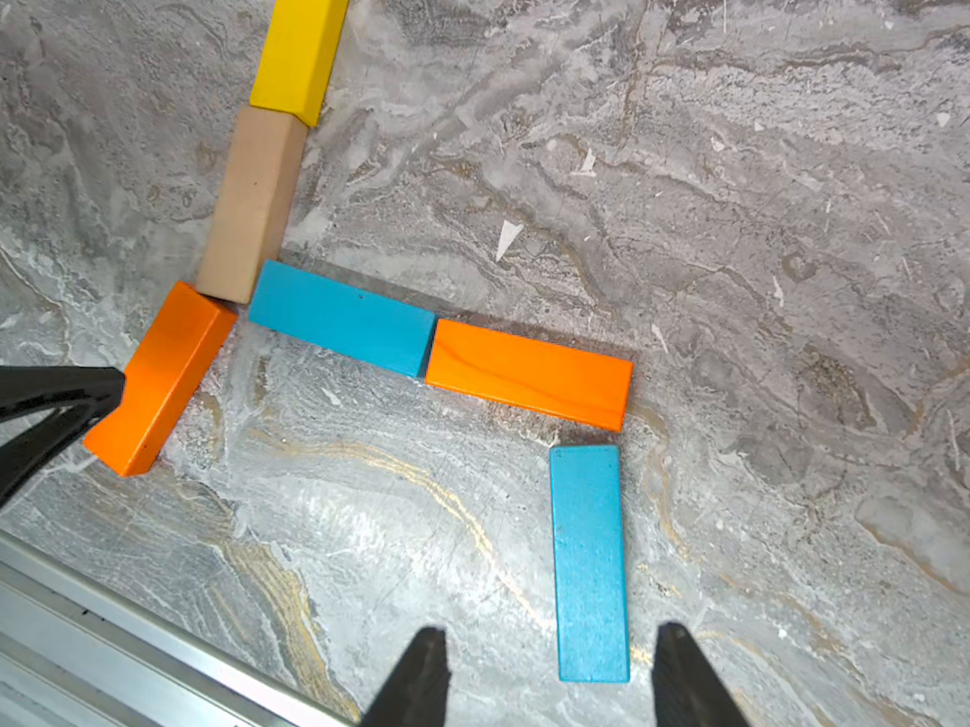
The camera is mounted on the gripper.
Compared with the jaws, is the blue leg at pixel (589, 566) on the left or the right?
Right

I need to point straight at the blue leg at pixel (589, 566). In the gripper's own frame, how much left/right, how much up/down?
Right: 1.3 cm; down: 9.8 cm

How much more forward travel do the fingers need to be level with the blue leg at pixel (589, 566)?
11.0 cm

